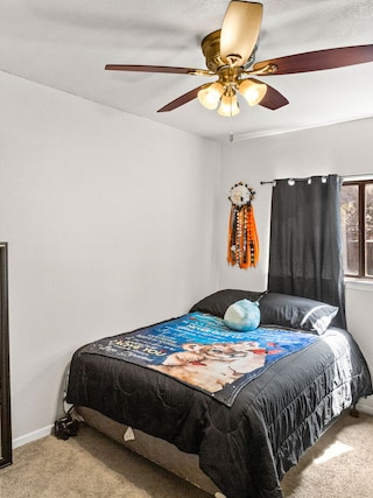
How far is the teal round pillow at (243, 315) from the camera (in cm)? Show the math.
Edge pixels: (223, 317), (260, 317)
Actual size ≈ 31.4 cm
Size in the image = 260 - 223 = 37 px
Focal length ≈ 380 px
Distance from the camera = focal length * actual size / size in the image = 380 * 31.4 / 37 = 322.5 cm
